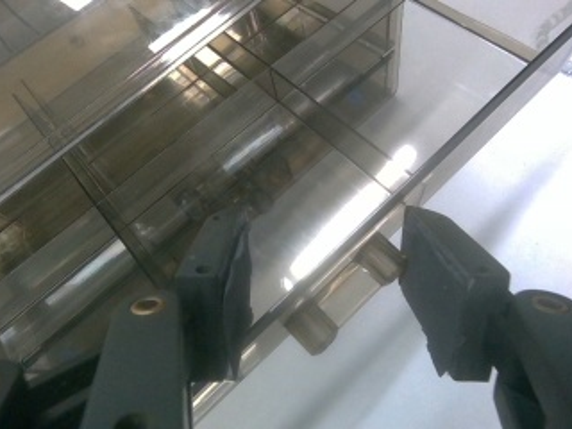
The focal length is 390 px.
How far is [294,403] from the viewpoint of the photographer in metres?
0.165

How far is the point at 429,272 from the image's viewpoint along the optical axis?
8.0cm

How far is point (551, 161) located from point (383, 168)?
8.2 centimetres

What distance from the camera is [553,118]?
0.202 meters

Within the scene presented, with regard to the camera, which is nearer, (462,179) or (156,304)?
(156,304)

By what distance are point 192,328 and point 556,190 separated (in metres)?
0.189

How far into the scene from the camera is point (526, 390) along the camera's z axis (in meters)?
0.062

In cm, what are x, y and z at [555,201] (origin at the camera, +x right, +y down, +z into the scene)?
(12.9, -0.6, 18.3)

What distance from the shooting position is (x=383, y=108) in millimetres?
224

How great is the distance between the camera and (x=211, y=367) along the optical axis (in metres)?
0.076

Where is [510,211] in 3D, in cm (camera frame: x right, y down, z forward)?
(10.8, -0.1, 18.5)

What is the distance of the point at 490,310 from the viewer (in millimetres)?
69

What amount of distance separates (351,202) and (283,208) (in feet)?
0.116

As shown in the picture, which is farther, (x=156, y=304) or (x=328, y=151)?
(x=328, y=151)

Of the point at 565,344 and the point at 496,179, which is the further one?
the point at 496,179

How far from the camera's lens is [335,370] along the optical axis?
168 mm

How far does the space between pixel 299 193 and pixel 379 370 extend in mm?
93
